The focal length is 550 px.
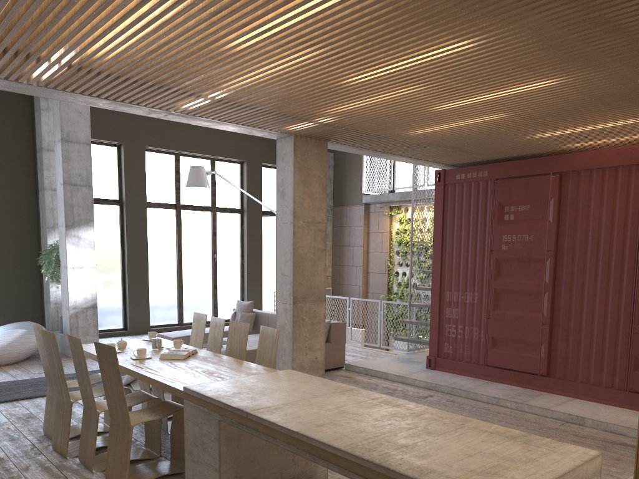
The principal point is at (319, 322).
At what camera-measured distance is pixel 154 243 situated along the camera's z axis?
12908 mm

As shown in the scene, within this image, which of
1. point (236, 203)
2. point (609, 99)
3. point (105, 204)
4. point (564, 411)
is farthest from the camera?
point (236, 203)

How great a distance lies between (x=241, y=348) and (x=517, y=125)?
3.69 m

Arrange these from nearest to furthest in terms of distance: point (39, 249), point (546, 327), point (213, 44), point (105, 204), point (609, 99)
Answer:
point (213, 44) < point (609, 99) < point (546, 327) < point (39, 249) < point (105, 204)

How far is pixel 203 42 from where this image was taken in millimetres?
3596

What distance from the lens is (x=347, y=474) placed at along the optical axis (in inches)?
109

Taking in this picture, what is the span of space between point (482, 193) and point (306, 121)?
10.9 ft

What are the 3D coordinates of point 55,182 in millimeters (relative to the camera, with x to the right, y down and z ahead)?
(-5020, -2651, 10395)

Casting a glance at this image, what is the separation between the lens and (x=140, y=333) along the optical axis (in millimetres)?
12691

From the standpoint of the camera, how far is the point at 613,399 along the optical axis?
667 cm

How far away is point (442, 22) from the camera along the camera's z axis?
3210 millimetres

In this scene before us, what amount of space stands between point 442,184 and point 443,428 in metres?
5.91

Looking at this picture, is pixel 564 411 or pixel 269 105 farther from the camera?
pixel 564 411

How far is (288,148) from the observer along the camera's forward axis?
6357 mm

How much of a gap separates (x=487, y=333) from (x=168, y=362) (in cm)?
476

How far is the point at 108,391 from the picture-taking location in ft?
14.7

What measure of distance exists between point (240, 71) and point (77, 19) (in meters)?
1.22

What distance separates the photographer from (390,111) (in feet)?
17.0

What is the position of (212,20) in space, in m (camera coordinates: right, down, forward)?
(-0.63, -1.78, 3.23)

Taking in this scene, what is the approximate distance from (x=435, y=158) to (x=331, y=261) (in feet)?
23.4

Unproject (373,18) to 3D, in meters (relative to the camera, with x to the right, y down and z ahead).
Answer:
(0.31, -1.75, 3.15)

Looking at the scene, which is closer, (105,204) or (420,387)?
(420,387)

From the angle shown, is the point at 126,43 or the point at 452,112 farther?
the point at 452,112
